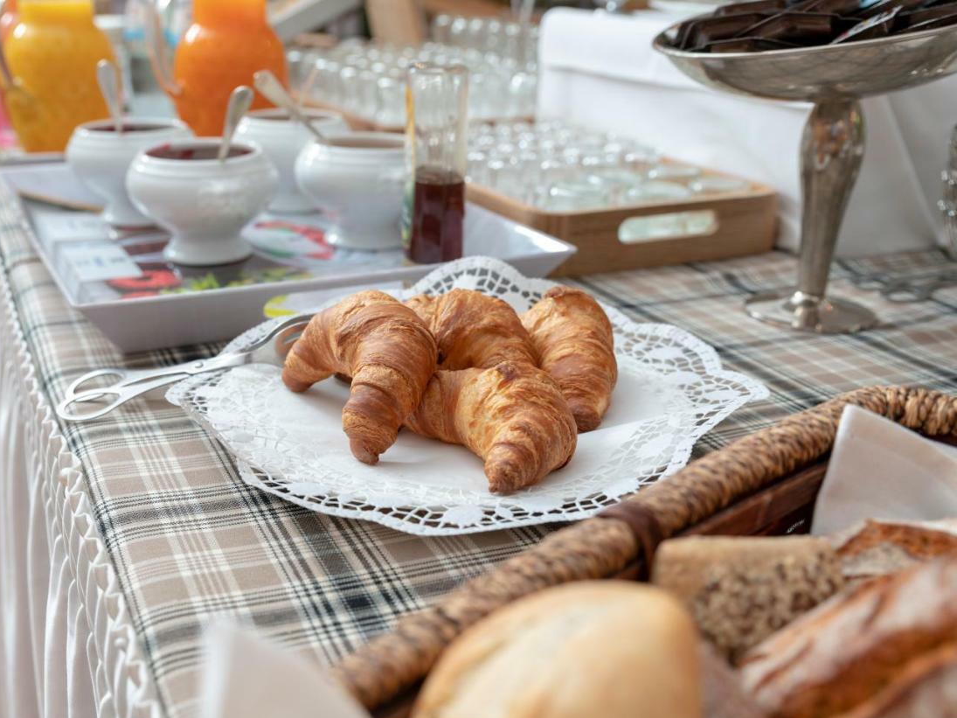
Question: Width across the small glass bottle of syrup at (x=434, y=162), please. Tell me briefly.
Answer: roughly 1.7 inches

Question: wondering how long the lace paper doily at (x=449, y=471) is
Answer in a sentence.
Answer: I'd put the lace paper doily at (x=449, y=471) at 13.0 inches.

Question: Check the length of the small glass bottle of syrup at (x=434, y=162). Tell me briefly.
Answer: Roughly 5.8 inches.

